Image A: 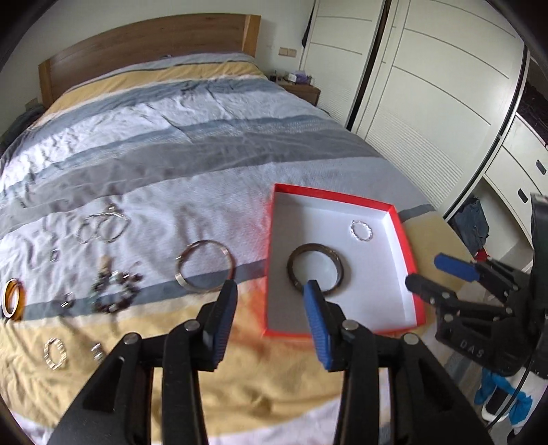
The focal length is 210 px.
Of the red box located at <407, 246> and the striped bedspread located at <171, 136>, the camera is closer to the red box.
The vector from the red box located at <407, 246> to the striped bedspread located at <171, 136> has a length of 52.5 centimetres.
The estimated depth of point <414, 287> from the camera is 14.7 centimetres.
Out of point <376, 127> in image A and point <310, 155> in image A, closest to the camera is point <310, 155> in image A.
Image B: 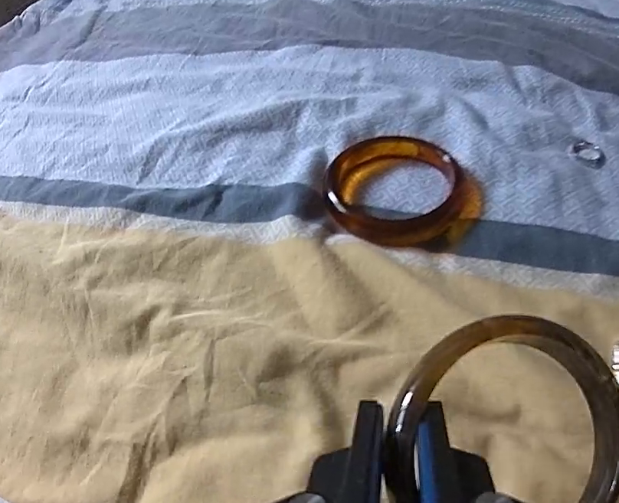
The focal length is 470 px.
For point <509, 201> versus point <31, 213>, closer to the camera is point <509, 201>.
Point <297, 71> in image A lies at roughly 147.0 centimetres from the camera.
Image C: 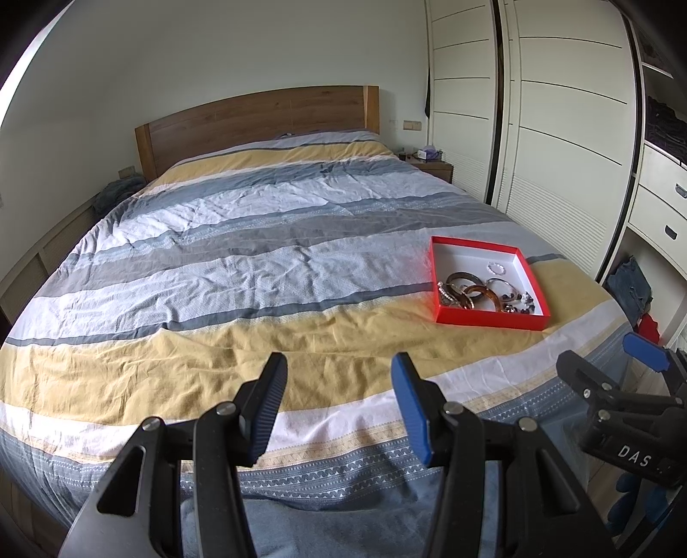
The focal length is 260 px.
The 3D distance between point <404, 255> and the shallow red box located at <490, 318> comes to 22.2 centimetres.
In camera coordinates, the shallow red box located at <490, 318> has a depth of 34.9 centimetres.
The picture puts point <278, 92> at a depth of 142.5 centimetres.
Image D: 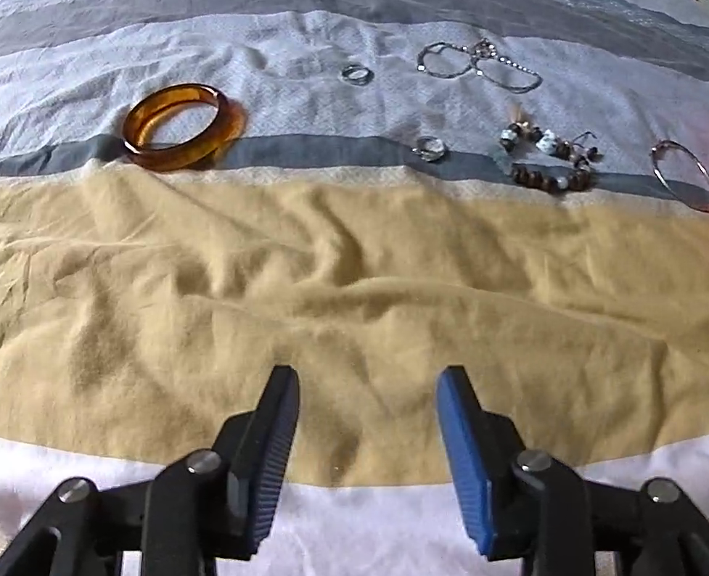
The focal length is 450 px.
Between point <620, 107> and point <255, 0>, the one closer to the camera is point <620, 107>.
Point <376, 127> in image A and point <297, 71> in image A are 95.2 centimetres apart.
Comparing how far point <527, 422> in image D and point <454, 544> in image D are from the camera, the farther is point <527, 422> in image D.
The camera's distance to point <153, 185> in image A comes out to 30.8 centimetres.
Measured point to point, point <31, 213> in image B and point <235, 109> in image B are 15.7 centimetres apart.
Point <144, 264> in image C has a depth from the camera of 53.9 centimetres.
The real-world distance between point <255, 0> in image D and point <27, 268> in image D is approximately 33.1 centimetres.
